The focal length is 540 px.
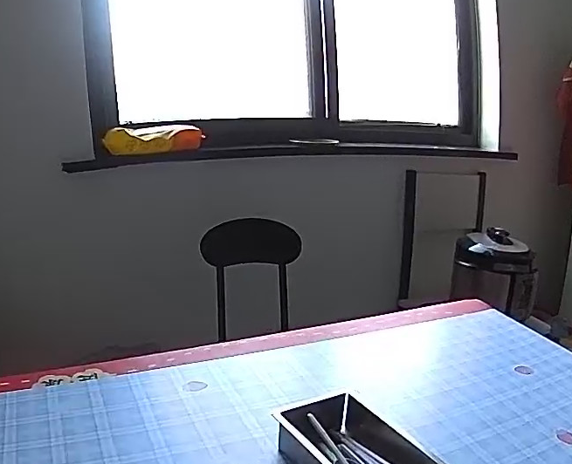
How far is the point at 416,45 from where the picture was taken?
1835mm

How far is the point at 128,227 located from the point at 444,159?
1071 mm

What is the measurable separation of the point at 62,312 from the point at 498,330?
1.04 metres

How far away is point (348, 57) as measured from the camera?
171.6 cm

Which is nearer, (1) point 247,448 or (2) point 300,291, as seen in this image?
(1) point 247,448

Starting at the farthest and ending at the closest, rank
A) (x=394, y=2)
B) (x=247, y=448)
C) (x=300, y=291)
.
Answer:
(x=394, y=2)
(x=300, y=291)
(x=247, y=448)

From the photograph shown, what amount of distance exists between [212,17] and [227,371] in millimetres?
1171

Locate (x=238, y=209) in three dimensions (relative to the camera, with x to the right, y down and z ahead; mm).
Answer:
(-127, -61, 1476)

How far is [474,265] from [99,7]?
4.094 ft

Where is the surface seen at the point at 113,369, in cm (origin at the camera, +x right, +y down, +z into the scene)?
(-21.9, 17.4, 64.5)

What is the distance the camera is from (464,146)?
6.331 feet

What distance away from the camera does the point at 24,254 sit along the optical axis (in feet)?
4.04

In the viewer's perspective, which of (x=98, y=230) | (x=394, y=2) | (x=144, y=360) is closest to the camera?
(x=144, y=360)

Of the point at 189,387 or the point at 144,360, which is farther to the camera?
the point at 144,360

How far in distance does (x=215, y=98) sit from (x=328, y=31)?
0.44m

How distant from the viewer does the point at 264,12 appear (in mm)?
1558

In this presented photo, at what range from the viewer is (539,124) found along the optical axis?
1953mm

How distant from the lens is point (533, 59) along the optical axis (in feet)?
6.20

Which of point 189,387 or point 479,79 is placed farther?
point 479,79

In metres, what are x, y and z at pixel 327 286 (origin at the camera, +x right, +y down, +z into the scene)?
(0.131, 0.165, 1.666)

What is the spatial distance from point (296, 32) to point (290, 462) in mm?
1417

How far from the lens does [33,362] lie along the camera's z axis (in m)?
1.28

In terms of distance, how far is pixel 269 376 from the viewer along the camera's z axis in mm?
647
